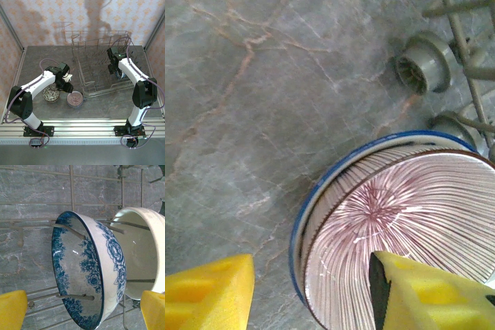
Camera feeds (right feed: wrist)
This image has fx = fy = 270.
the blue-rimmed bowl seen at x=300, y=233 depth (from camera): 12.4 cm
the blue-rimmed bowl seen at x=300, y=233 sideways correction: left 0.5 cm
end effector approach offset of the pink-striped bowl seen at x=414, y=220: 7.3 cm
